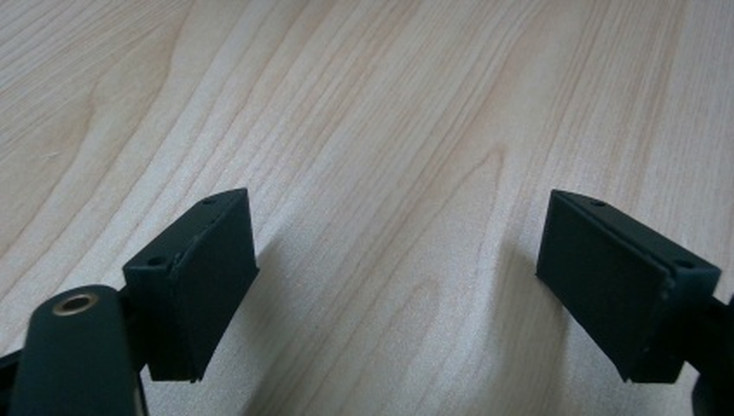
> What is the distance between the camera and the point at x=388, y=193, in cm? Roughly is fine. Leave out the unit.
11
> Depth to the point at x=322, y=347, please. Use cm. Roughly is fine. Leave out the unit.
9
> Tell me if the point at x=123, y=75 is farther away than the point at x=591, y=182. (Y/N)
Y
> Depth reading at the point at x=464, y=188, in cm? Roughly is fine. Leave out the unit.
11
